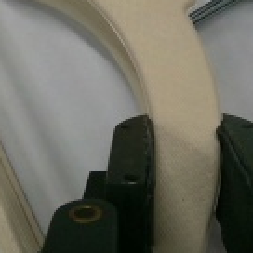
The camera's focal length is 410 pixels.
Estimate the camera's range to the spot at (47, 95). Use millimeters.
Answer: It's 137 mm away.
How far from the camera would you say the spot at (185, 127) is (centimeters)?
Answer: Close to 9 cm.
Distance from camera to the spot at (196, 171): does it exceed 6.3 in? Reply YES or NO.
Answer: NO.
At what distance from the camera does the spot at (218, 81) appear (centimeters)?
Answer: About 13 cm from the camera.
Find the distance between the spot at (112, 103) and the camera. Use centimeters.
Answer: 13 cm from the camera.
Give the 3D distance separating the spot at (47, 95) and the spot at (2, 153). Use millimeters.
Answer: Somewhere around 24 mm.
